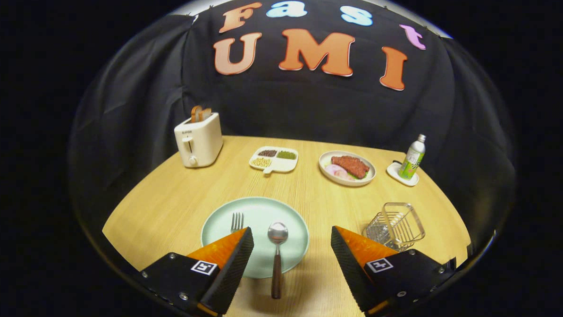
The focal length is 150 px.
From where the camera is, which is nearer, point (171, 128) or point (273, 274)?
point (273, 274)

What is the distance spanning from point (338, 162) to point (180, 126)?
0.546m

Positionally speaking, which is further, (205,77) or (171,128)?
(171,128)

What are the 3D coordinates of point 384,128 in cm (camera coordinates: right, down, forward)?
(55.7, -20.0, 69.4)

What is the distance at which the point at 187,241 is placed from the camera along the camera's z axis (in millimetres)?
220

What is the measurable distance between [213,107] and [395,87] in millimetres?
1044

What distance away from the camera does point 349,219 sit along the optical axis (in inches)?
11.49

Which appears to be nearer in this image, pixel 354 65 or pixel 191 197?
pixel 191 197

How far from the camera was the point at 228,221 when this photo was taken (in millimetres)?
275

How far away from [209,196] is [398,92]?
0.985m

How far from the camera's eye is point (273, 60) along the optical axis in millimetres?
645

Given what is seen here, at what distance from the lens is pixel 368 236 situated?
0.219 metres

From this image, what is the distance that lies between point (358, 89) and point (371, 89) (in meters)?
0.072

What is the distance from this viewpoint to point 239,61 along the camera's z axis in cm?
66.9

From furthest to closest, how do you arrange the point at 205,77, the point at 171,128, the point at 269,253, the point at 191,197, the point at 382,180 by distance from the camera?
the point at 171,128, the point at 205,77, the point at 382,180, the point at 191,197, the point at 269,253

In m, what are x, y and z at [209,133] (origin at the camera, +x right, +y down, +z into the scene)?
(-0.237, -0.094, 0.463)

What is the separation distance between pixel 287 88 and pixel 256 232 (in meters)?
0.729

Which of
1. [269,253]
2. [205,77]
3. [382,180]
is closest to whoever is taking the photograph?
[269,253]

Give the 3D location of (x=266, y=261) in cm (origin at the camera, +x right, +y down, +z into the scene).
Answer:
(-2.8, 19.1, 19.8)

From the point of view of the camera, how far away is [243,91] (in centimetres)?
75.6

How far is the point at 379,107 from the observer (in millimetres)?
650

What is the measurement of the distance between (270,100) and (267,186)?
557 mm

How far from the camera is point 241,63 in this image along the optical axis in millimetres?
675
